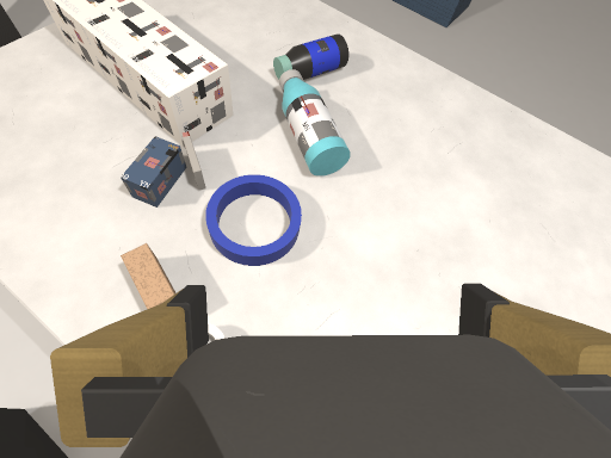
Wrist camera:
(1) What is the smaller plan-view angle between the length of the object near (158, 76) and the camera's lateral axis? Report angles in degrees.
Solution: 42°
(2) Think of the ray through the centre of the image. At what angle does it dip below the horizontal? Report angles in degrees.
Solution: 61°
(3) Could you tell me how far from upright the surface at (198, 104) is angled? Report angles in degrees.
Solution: 0°
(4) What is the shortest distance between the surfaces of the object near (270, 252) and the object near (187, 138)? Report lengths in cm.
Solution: 2 cm
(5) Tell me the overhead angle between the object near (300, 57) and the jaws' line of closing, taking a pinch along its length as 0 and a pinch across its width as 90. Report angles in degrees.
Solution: 31°
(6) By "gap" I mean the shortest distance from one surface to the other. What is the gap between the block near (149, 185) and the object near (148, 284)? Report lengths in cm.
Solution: 6 cm
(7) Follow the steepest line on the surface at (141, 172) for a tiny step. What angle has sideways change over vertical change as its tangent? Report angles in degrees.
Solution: 90°
